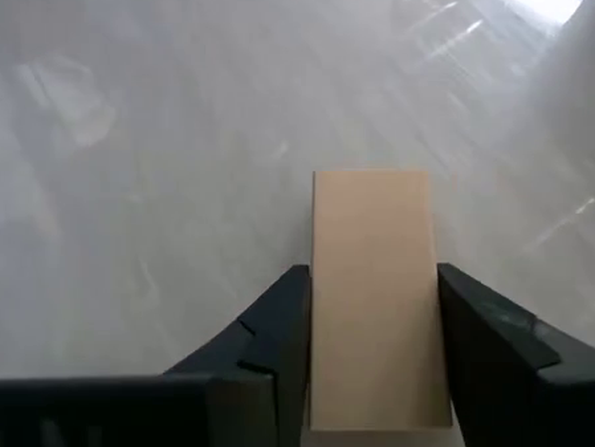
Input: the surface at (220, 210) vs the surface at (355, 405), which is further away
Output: the surface at (220, 210)
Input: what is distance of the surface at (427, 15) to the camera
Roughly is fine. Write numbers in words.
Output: fourteen centimetres
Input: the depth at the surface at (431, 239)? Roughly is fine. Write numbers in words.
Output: ten centimetres
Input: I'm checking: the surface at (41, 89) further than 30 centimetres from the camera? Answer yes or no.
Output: no
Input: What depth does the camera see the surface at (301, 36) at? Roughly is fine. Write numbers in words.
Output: fourteen centimetres
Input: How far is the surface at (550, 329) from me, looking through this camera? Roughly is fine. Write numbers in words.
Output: seven centimetres
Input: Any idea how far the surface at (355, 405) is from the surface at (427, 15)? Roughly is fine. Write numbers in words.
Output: twelve centimetres
